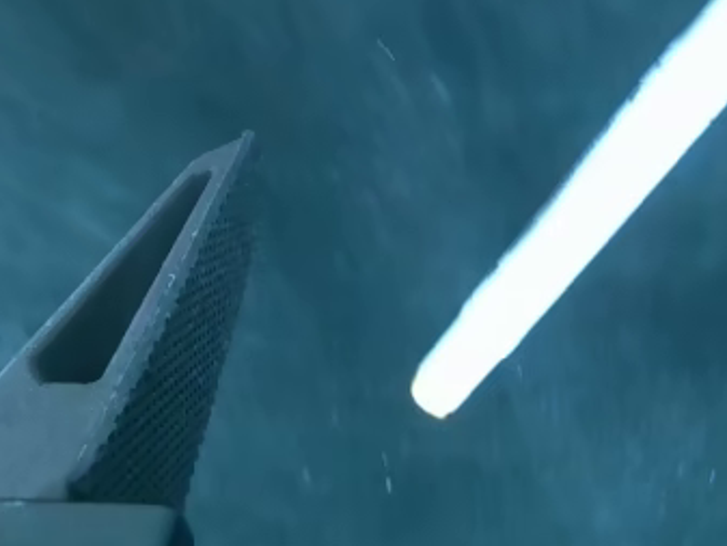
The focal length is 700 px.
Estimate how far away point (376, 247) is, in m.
0.203
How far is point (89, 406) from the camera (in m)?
0.074
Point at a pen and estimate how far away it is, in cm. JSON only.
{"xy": [611, 175], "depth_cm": 18.1}
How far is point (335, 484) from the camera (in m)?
0.234
